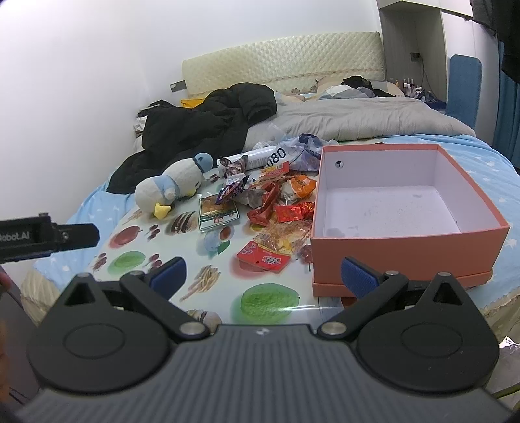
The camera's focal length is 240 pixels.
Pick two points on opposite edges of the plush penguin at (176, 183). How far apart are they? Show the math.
Physical size ≈ 10.2 cm
Edge pixels: (165, 169), (186, 196)
Size in the image = √((186 − 165)² + (196 − 169)²) = 34 px
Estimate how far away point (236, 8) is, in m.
1.629
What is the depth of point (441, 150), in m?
0.449
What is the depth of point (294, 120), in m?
0.907
